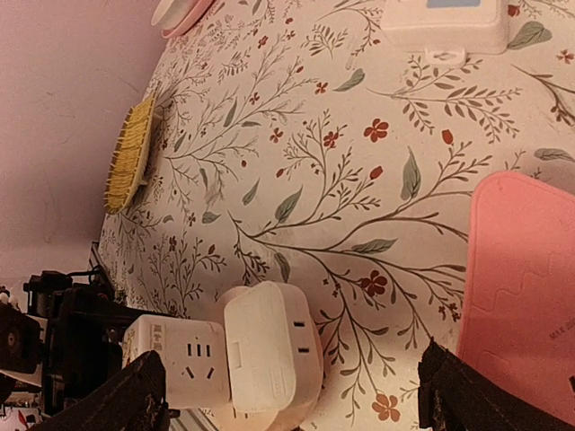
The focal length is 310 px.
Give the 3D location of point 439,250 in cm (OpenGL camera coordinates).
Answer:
(7.9, -1.9, -14.6)

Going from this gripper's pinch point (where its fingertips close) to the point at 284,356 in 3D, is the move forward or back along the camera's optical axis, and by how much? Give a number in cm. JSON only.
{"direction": "forward", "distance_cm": 3.0}

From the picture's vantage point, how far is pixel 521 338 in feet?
0.265

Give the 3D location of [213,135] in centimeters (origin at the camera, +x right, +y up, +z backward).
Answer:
(-8.3, 8.6, -32.2)

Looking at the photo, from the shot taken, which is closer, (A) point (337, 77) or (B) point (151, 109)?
(A) point (337, 77)

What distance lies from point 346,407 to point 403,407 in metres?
0.038

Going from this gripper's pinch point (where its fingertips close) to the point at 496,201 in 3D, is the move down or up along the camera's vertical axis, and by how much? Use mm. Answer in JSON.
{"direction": "up", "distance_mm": 56}

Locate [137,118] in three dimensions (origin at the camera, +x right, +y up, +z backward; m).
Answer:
(-0.267, 0.166, -0.476)

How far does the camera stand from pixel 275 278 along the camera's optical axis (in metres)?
0.219

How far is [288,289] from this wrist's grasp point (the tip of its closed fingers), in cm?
5.1

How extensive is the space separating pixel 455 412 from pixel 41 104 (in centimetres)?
75.2

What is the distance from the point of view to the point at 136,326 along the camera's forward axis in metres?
0.159

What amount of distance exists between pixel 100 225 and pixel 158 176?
35.4cm

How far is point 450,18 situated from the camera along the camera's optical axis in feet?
0.430

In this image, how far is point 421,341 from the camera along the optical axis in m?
0.141

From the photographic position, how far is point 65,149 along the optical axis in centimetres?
53.1

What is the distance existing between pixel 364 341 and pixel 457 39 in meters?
0.185

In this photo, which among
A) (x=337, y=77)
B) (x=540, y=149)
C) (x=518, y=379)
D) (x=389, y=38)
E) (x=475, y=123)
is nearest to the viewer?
(x=518, y=379)

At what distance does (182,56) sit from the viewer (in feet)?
1.534

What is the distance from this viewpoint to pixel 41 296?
34.6 cm

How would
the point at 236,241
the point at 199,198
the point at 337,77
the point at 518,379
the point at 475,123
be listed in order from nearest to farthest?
the point at 518,379, the point at 475,123, the point at 337,77, the point at 236,241, the point at 199,198

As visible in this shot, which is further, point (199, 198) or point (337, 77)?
point (199, 198)

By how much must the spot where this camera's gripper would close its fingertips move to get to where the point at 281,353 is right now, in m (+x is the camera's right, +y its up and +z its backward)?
(-0.005, -0.009, -0.032)

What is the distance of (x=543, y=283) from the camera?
0.079 metres

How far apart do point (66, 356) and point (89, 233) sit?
55.4 cm

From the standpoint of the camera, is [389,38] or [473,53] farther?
[389,38]

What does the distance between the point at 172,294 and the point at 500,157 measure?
32.1cm
